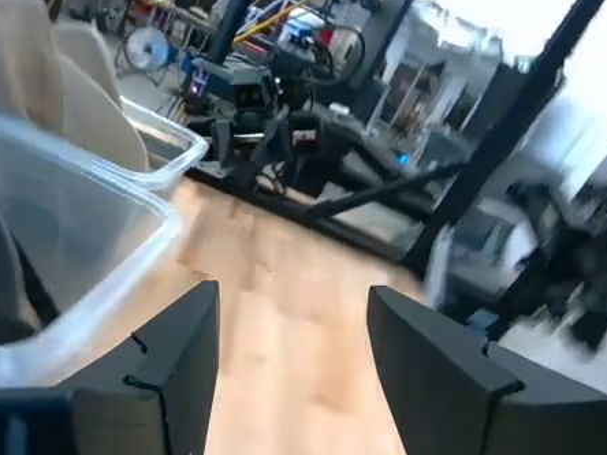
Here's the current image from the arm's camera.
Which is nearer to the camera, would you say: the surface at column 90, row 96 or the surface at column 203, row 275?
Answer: The surface at column 90, row 96
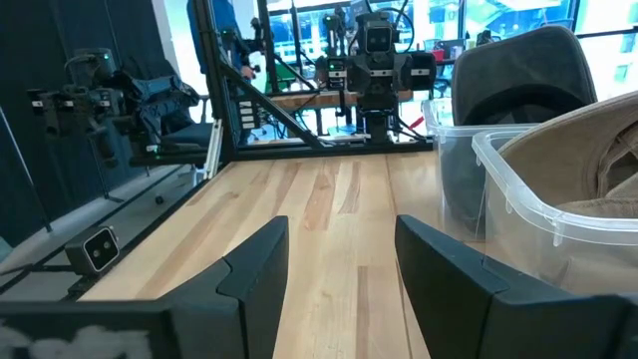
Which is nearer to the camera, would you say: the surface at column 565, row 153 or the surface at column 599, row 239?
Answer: The surface at column 599, row 239
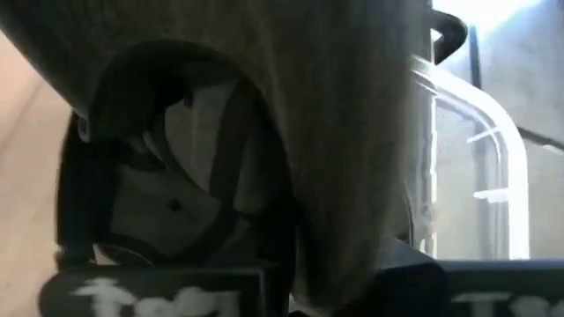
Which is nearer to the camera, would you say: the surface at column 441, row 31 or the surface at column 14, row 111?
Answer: The surface at column 14, row 111
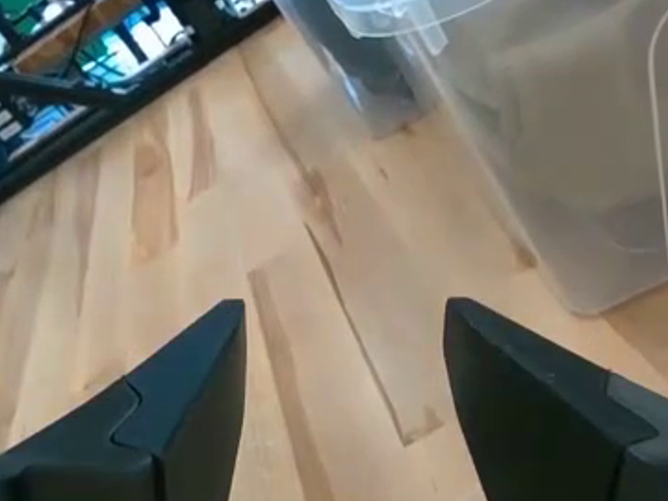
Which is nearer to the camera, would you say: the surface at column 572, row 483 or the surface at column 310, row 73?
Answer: The surface at column 572, row 483
